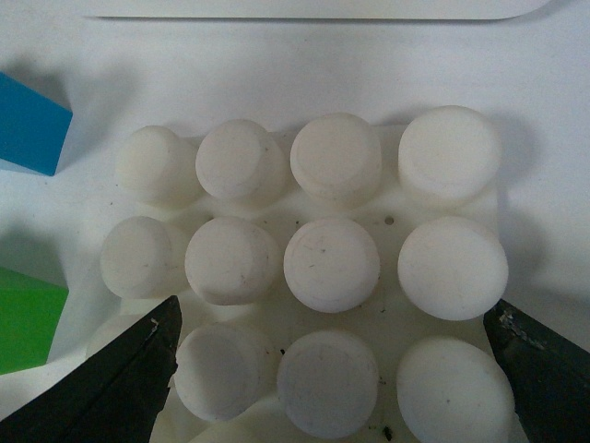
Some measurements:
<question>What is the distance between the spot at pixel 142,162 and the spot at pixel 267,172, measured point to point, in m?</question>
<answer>0.040 m</answer>
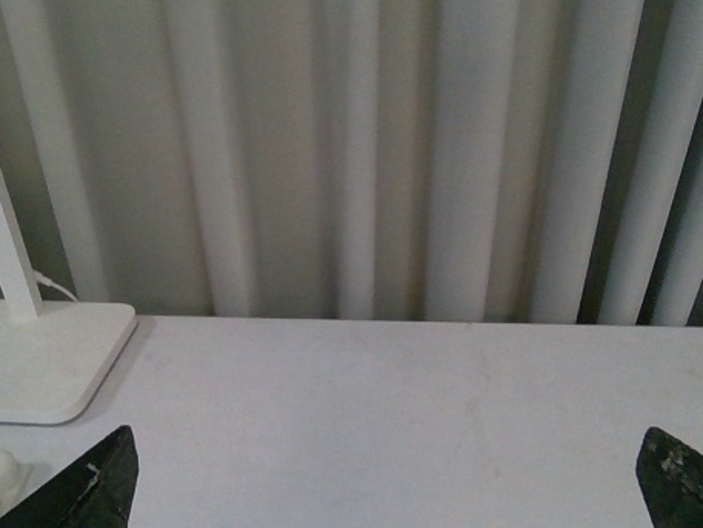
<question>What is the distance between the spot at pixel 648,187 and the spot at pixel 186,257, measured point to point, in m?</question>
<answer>0.441 m</answer>
